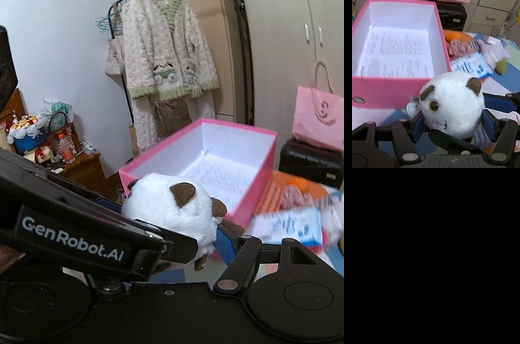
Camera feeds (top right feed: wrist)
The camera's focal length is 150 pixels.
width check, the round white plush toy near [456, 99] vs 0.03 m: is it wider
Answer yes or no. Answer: Yes
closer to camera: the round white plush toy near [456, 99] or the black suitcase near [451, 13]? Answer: The round white plush toy
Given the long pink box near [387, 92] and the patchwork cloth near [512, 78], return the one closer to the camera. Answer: The long pink box
